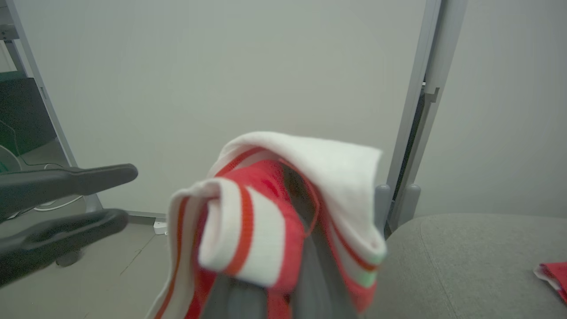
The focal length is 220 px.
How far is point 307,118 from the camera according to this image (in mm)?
537

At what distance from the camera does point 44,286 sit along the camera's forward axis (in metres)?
0.568

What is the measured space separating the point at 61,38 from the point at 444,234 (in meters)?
0.912

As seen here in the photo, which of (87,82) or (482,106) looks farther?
(87,82)

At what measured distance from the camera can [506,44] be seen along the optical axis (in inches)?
16.56

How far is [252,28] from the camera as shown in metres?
0.460

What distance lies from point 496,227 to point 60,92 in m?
1.013

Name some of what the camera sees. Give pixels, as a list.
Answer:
- cloth (266, 212)

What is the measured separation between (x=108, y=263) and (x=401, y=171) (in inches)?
35.89

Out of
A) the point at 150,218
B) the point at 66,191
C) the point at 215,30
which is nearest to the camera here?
the point at 66,191

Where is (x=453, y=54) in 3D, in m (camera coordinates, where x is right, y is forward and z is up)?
(0.365, 0.444, 0.220)

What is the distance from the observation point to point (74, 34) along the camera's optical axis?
19.75 inches

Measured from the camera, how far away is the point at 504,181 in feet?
1.843

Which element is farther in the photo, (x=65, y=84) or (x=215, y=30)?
(x=65, y=84)

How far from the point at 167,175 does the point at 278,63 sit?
18.46 inches

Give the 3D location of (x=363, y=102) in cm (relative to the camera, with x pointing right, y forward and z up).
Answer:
(19.2, 50.6, 13.1)

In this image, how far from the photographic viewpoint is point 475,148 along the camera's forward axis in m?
0.531

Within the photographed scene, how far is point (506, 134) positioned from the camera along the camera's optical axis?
504 millimetres
